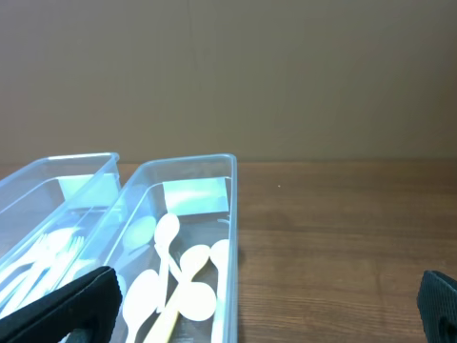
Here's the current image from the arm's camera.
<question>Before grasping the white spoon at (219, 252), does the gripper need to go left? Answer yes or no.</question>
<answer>Yes.</answer>
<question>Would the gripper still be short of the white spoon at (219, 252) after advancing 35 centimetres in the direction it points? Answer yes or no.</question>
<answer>No.</answer>
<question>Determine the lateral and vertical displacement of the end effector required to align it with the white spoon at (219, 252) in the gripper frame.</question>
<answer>6.1 centimetres to the left, then 17.6 centimetres down.</answer>
